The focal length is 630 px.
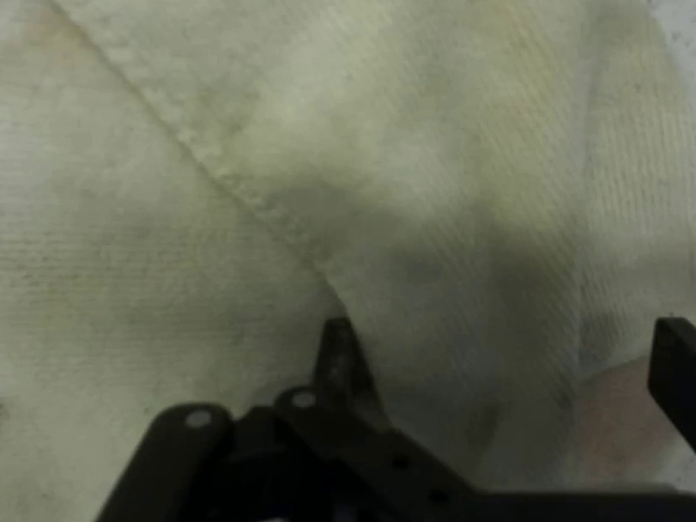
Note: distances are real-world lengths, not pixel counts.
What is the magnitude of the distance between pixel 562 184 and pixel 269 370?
8.6cm

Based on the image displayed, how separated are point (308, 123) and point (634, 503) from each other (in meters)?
0.096

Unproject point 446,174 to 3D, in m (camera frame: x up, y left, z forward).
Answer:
(0.020, -0.023, 0.144)

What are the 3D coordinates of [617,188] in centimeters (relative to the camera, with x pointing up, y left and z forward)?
(1.9, -7.0, 15.9)

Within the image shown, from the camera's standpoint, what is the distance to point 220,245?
0.490 feet

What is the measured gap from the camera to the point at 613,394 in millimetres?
186

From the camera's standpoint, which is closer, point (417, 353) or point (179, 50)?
point (179, 50)

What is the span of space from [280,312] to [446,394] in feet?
0.155

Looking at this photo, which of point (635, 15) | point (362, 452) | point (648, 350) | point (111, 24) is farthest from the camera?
point (648, 350)

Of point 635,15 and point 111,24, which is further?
point 635,15

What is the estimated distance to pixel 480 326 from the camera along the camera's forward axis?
0.154 metres

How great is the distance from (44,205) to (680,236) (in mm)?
158

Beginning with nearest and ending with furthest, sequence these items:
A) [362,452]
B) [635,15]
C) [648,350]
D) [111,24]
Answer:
[362,452] → [111,24] → [635,15] → [648,350]

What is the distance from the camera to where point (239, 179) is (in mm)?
142

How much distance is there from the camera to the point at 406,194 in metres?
0.143

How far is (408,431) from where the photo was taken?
0.537 feet

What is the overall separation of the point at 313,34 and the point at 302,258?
2.01 inches

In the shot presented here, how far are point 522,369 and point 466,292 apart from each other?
27 millimetres

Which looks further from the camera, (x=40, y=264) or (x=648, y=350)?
(x=648, y=350)

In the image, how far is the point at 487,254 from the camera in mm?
149

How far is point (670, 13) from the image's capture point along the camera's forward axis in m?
0.154

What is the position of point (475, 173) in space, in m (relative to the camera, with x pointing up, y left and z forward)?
(0.020, -0.030, 0.144)

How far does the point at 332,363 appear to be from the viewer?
13.4cm
